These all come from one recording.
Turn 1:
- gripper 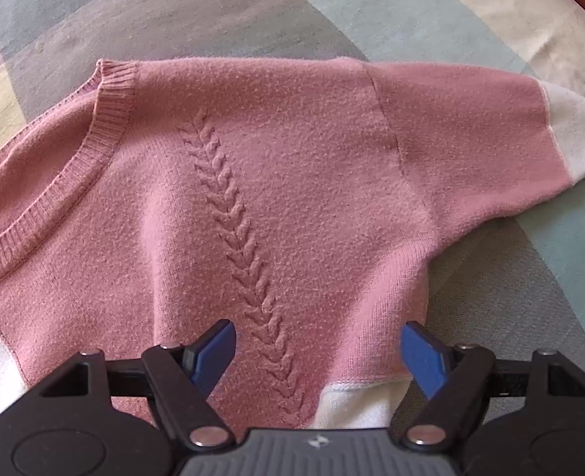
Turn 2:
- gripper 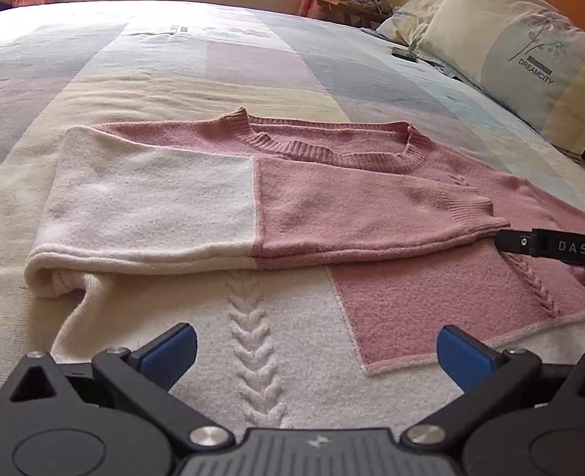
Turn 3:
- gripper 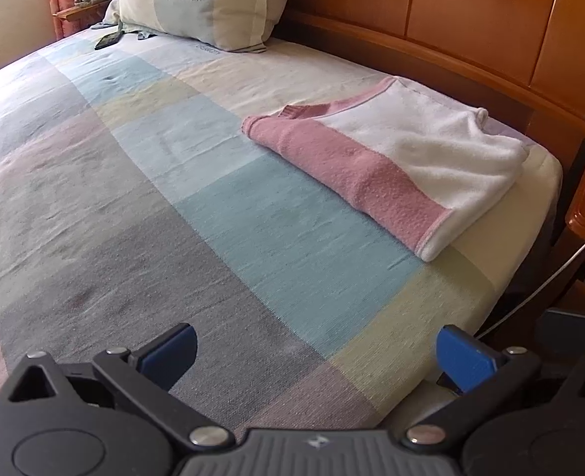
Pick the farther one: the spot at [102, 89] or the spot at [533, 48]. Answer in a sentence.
That would be the spot at [102, 89].
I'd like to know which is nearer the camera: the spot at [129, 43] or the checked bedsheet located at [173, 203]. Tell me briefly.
the checked bedsheet located at [173, 203]
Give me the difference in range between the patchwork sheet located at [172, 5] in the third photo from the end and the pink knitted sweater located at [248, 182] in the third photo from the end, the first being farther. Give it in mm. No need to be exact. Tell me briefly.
34 mm, approximately.
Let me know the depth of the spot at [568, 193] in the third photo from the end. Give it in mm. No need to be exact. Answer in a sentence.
I'd estimate 265 mm.
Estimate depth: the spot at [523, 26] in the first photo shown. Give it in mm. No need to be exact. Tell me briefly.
Approximately 317 mm.
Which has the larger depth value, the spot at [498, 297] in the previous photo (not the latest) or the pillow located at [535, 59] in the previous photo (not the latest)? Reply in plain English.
The pillow located at [535, 59] in the previous photo (not the latest).
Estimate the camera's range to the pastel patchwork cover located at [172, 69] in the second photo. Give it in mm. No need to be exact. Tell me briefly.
Roughly 439 mm.
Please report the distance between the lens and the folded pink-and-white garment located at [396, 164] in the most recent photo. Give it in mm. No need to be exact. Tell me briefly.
Somewhere near 354 mm.
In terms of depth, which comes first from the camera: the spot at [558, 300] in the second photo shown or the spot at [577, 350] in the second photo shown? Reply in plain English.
Going with the spot at [577, 350] in the second photo shown.
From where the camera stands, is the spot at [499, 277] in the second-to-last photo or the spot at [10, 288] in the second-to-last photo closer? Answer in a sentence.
That would be the spot at [10, 288] in the second-to-last photo.
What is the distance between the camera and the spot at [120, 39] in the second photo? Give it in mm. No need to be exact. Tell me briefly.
Close to 534 mm.
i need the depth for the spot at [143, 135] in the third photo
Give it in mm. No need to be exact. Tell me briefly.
Looks like 499 mm.
